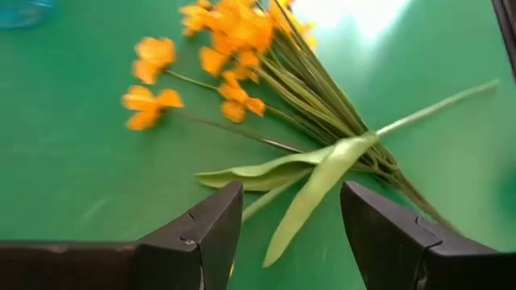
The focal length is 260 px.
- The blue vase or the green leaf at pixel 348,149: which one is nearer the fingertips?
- The green leaf.
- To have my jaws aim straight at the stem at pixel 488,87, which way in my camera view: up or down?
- Up.
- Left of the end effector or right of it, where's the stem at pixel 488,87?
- Right.
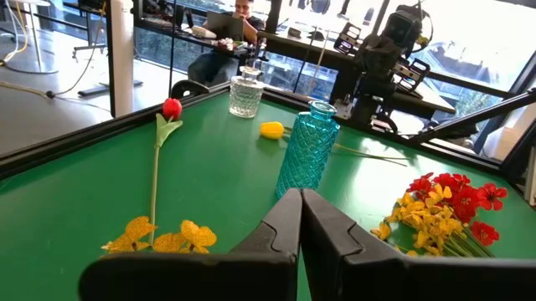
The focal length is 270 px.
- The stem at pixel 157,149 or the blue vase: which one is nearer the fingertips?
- The blue vase.
